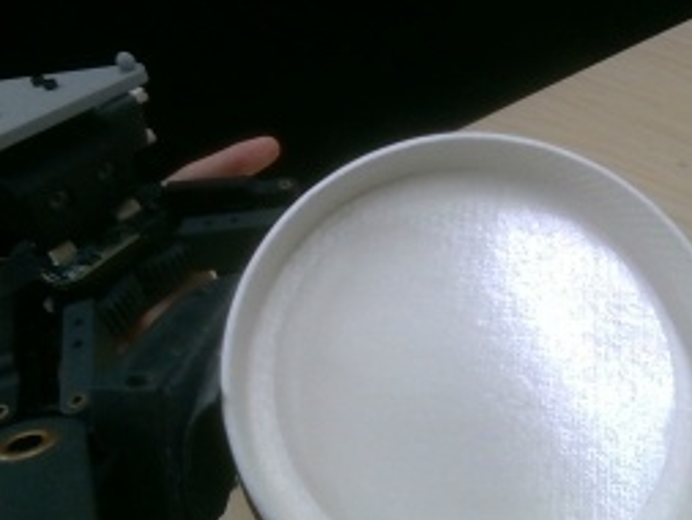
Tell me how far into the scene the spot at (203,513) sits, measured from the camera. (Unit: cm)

approximately 7.5 cm

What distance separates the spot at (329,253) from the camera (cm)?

approximately 8.8 cm

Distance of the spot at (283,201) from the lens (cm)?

approximately 23.6 cm

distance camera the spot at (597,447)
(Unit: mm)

approximately 75 mm

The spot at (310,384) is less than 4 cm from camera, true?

no

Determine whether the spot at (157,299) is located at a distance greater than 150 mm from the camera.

yes

